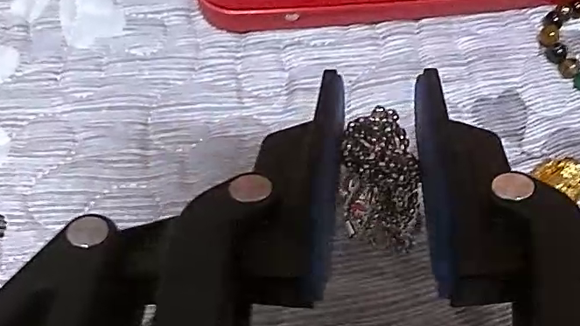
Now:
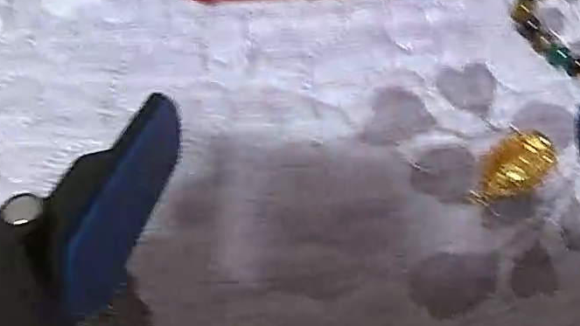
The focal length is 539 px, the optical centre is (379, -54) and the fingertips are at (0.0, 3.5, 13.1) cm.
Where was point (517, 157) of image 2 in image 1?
[553, 183]
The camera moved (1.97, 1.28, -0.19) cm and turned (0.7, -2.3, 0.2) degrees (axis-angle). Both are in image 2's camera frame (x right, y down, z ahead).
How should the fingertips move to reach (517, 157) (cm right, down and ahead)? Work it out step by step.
Match in image 1: (553, 183)
Lens distortion: too large to triangulate
Estimated depth ≈ 15.1 cm
Right of the camera ≈ 4.2 cm
Down from the camera ≈ 6.4 cm
Offset = (right, down, depth) - fingertips = (4.2, 6.4, 15.1) - (0.0, 3.5, 13.1) = (4.2, 2.9, 2.0) cm
Would closing now pinch that exact spot? no
